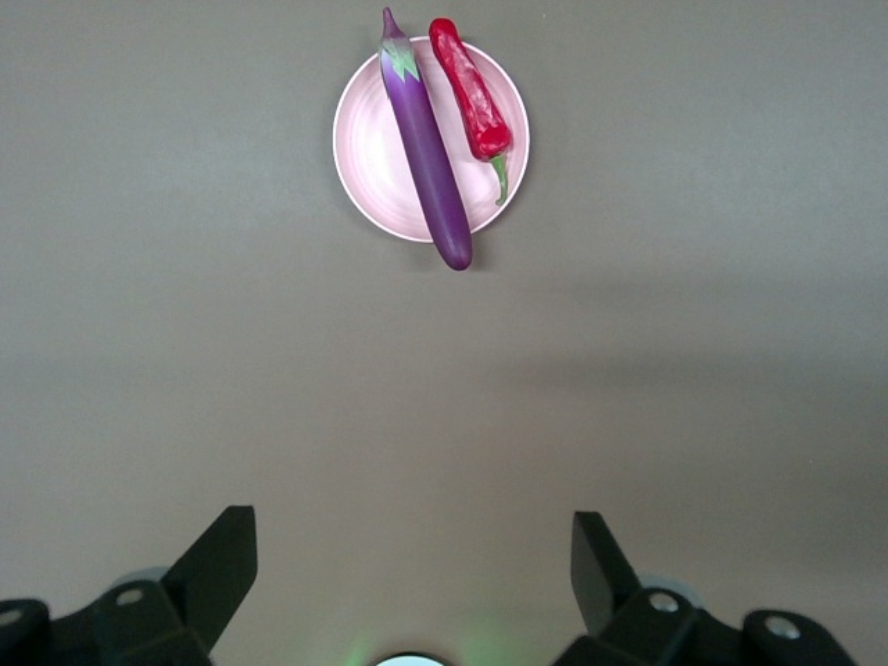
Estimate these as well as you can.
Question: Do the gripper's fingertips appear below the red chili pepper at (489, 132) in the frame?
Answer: Yes.

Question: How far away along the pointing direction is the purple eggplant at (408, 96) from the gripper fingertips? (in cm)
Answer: 36.3 cm.

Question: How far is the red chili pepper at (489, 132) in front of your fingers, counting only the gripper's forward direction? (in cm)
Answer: 38.0 cm.

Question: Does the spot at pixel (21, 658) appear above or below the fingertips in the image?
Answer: Below.

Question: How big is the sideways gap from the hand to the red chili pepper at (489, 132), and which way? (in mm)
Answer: 49 mm right.

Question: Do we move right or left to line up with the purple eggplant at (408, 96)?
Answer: Left.

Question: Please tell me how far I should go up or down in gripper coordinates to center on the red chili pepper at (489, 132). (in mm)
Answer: 231 mm up.

